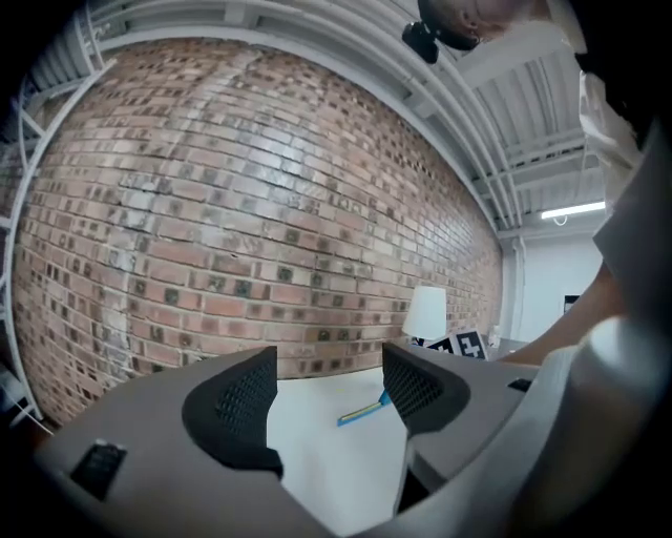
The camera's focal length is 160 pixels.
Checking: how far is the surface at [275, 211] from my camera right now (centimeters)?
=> 46.5
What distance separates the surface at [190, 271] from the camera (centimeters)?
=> 34.7
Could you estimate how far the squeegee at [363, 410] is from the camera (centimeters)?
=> 35.9
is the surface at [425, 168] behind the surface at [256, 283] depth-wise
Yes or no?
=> Yes
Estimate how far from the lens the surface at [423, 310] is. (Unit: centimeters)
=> 48.8
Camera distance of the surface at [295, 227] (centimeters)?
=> 49.3
